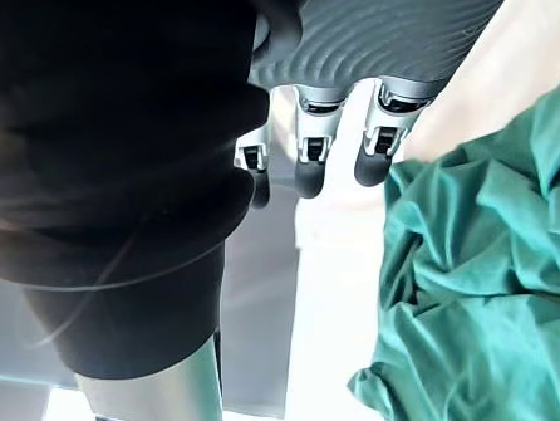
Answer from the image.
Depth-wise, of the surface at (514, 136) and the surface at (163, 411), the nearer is the surface at (163, 411).
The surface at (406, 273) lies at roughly 38 centimetres from the camera.
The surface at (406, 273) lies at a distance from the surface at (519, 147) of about 17 centimetres.
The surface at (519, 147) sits 24 centimetres from the camera.
